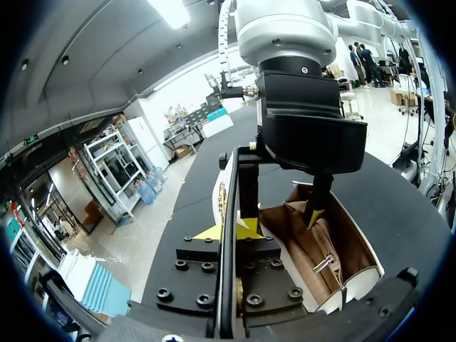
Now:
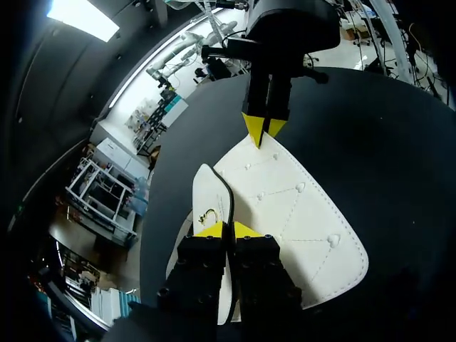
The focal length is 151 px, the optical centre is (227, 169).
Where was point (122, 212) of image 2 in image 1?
[128, 190]
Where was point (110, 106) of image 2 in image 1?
[155, 89]
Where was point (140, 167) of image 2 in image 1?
[162, 157]
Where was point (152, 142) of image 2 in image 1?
[181, 139]
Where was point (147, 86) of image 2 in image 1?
[196, 85]
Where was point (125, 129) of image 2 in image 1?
[161, 116]
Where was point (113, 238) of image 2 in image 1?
[109, 209]
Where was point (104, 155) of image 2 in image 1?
[132, 132]
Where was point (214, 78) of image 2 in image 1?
hidden
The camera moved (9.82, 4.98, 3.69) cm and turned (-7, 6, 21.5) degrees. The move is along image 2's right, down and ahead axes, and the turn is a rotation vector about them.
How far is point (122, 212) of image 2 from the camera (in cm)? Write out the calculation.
In image 1: (128, 190)
Lens distortion: too large to triangulate
Depth by eye ≈ 306.6 cm
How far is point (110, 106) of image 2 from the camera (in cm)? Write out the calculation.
In image 1: (155, 89)
Lens distortion: too large to triangulate
Depth by eye ≈ 411.8 cm
